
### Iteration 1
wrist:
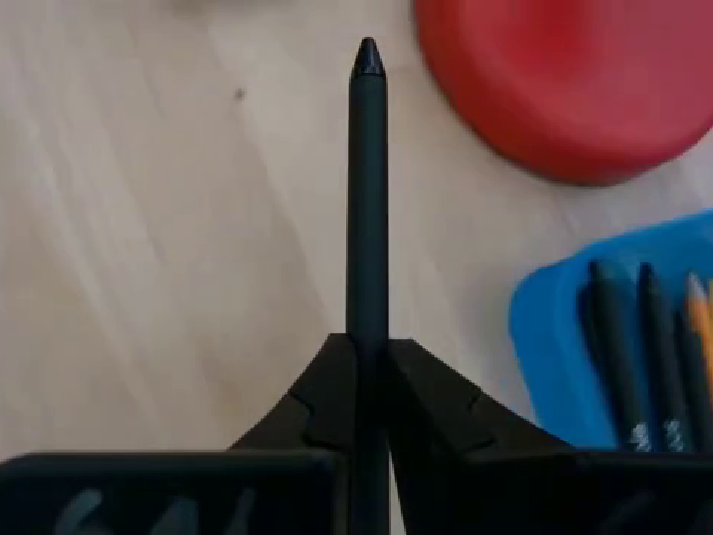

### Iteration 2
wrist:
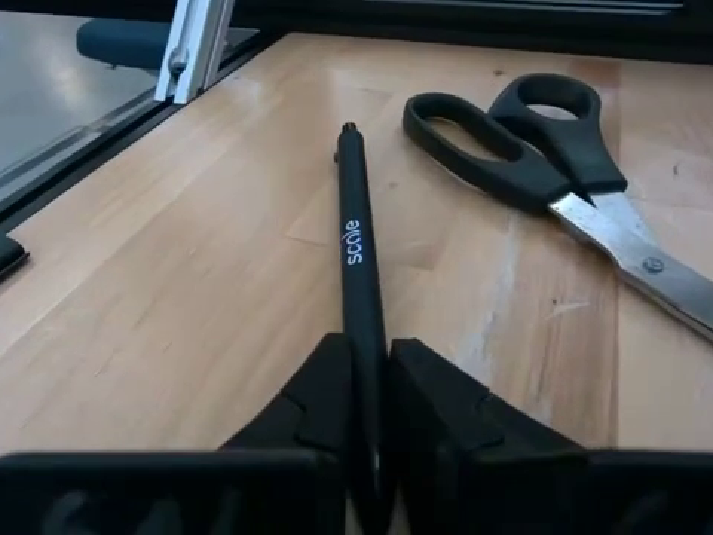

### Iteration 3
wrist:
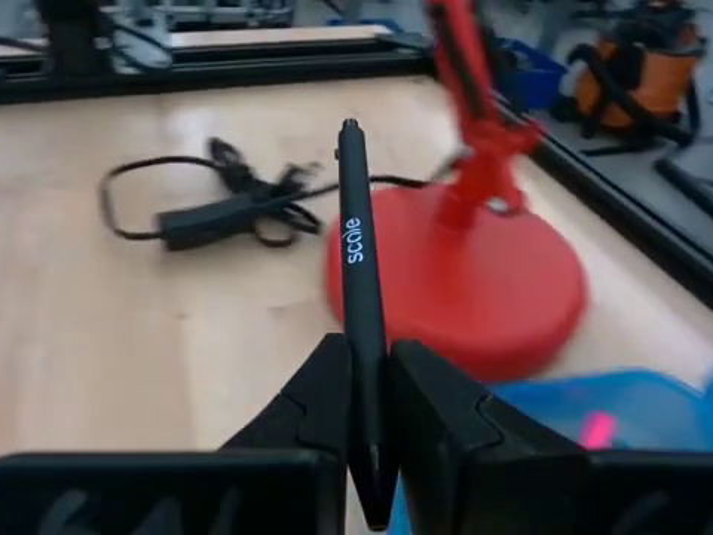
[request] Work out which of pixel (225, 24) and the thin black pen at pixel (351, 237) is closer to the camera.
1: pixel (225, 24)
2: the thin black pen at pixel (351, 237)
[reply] 2: the thin black pen at pixel (351, 237)
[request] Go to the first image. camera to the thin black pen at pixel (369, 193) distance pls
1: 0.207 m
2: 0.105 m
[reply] 2: 0.105 m
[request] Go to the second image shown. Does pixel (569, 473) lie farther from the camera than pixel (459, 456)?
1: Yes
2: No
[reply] 2: No
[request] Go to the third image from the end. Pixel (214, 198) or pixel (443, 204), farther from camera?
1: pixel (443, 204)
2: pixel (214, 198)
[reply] 1: pixel (443, 204)
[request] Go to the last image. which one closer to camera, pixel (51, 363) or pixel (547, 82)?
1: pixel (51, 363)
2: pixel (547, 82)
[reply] 1: pixel (51, 363)
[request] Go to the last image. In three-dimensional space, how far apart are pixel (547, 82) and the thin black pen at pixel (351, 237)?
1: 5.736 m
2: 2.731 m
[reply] 2: 2.731 m
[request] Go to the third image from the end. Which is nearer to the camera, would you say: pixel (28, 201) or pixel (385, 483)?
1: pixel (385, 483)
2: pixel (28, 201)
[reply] 1: pixel (385, 483)
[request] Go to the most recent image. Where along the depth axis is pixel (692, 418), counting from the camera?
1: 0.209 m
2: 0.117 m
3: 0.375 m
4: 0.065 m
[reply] 1: 0.209 m
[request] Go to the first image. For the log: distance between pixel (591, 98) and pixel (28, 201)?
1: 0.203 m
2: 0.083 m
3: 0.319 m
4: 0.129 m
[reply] 1: 0.203 m
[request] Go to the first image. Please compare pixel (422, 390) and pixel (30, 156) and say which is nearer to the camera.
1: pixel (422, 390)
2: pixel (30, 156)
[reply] 1: pixel (422, 390)
